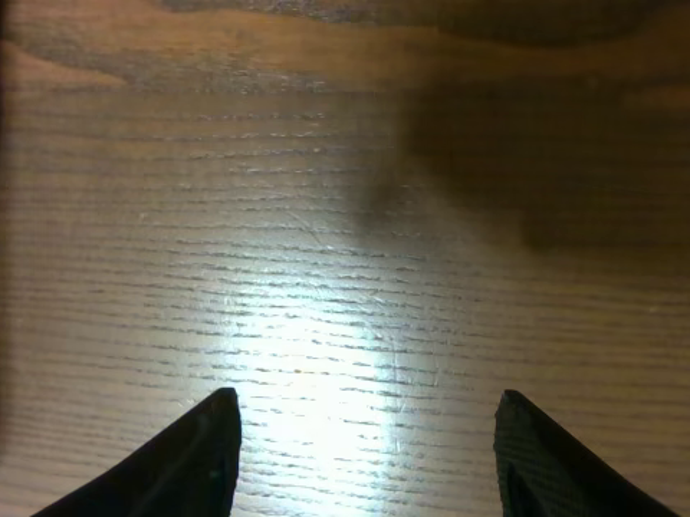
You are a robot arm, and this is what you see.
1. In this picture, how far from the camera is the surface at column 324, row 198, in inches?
5.4
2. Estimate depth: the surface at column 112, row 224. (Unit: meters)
0.151
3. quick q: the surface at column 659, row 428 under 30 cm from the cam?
yes
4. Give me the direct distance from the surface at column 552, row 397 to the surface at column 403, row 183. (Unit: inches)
3.2
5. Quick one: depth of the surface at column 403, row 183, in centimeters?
13.2
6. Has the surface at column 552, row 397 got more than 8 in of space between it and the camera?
no
